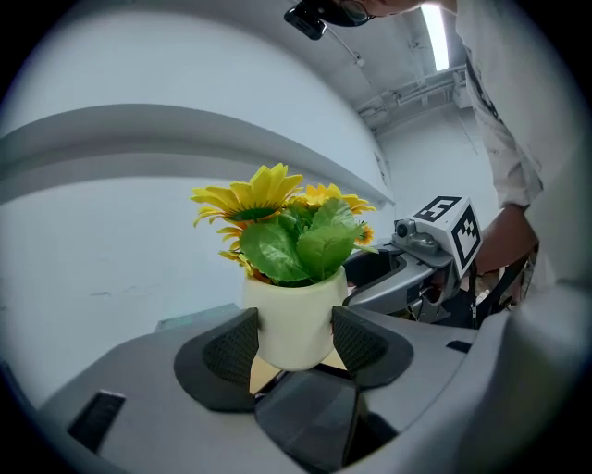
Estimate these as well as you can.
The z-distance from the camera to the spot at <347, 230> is 0.091 meters.
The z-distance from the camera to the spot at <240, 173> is 0.526 meters.
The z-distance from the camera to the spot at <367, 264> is 0.186 meters.
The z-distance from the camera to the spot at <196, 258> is 0.388 meters.
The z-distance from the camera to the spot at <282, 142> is 0.532 meters.
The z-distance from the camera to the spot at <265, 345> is 0.093 meters.
